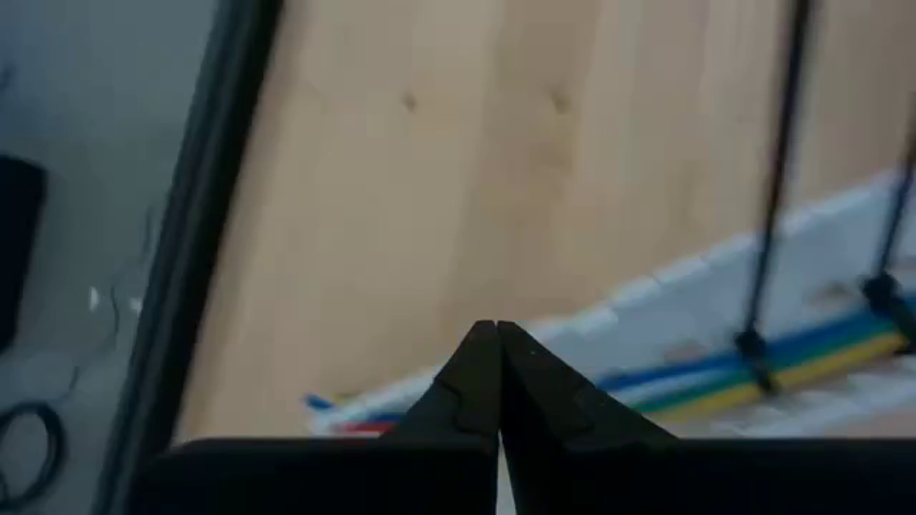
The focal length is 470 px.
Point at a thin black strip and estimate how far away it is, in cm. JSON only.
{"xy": [236, 57], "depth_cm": 23.2}
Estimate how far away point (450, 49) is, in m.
0.21
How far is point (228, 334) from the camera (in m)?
0.23
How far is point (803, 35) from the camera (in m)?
0.17
